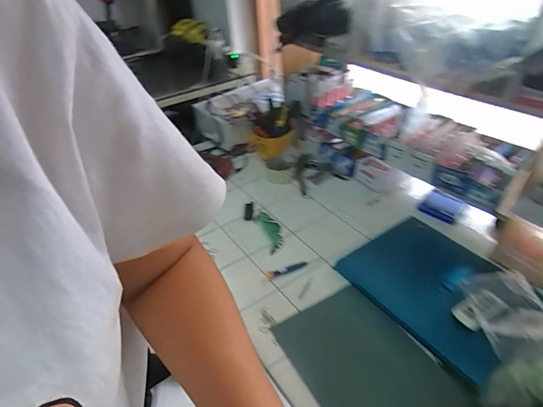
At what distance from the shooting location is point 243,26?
127.4 cm

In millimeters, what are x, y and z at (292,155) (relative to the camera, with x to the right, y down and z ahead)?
(57, -129, 968)

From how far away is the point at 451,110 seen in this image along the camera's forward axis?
2.681 feet

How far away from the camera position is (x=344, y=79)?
107.3 cm

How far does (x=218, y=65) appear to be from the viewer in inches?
46.66

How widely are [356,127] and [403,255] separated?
0.334 meters

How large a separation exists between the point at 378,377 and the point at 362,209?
41.4 centimetres

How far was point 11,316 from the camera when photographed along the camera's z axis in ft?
0.515

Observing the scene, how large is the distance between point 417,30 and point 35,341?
2.274ft

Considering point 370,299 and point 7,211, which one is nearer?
point 7,211

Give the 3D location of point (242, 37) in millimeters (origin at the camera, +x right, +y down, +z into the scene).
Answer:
(-98, -581, 1276)

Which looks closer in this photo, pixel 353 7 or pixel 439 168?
pixel 439 168

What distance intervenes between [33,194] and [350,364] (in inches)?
20.82

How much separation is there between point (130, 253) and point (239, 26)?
3.977ft

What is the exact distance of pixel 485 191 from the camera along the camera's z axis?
640 millimetres

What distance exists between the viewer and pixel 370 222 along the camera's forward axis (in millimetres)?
809

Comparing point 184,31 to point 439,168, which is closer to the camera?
point 439,168

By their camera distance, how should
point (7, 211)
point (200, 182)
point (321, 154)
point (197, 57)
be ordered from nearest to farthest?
point (7, 211)
point (200, 182)
point (321, 154)
point (197, 57)

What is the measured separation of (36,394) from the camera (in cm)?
16.2

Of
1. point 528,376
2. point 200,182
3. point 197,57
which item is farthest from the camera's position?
point 197,57

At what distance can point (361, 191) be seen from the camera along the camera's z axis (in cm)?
91.4

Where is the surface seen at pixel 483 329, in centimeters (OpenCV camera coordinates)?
(32.3, 19.1, 52.6)

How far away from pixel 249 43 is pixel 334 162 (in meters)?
0.610
